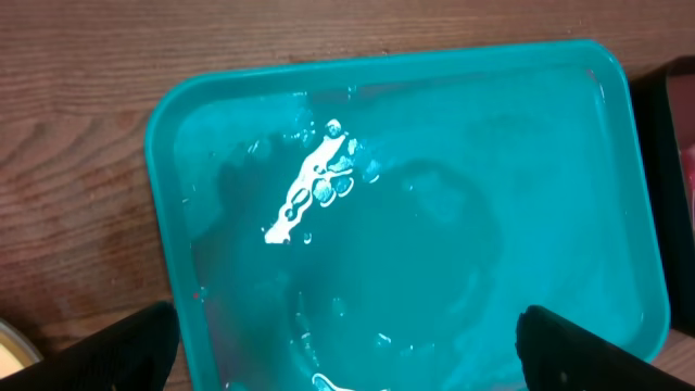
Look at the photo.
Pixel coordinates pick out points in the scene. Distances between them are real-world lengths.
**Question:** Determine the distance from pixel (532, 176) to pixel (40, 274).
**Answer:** Approx. 36.7 cm

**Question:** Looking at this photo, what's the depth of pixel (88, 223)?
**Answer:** Approx. 21.6 cm

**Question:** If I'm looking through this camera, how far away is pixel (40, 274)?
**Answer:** Approx. 20.8 cm

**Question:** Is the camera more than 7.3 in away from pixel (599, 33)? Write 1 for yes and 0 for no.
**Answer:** 1

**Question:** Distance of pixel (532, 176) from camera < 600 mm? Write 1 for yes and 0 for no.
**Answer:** 1

